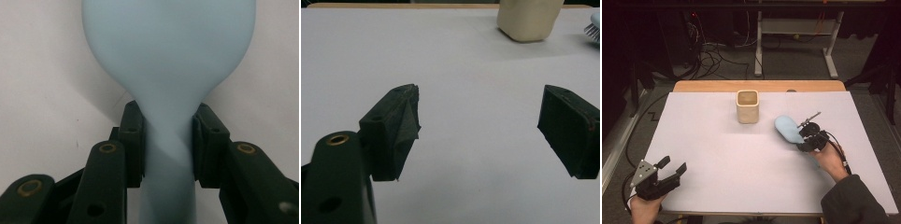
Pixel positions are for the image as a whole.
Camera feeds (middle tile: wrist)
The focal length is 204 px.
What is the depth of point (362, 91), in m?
0.211
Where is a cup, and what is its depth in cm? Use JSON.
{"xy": [528, 18], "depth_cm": 31.2}
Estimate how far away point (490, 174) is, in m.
0.159
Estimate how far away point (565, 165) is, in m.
0.091
